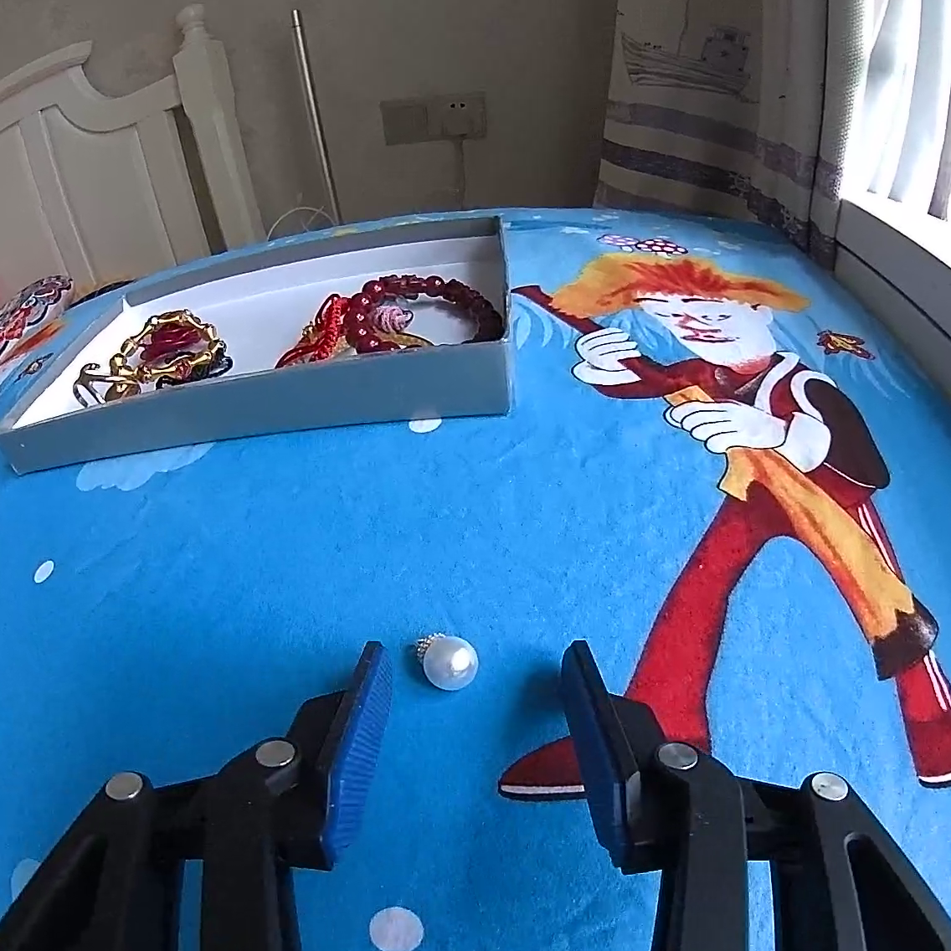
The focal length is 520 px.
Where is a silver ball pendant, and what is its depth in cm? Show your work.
Pixel: (446, 656)
Endpoints: (440, 633), (458, 689)
Size in the image = √((458 − 440)² + (689 − 633)²) = 59 px
Actual size ≈ 1.5 cm
Distance from the camera = focal length × actual size / size in the image = 520 × 1.5 / 59 = 13.2 cm
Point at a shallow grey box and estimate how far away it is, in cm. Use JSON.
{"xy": [441, 380], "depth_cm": 18.4}
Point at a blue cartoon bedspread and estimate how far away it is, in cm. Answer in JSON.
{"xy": [148, 614], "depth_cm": 15.3}
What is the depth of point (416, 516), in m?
0.169
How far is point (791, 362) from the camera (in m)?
0.213
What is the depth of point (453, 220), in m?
0.283
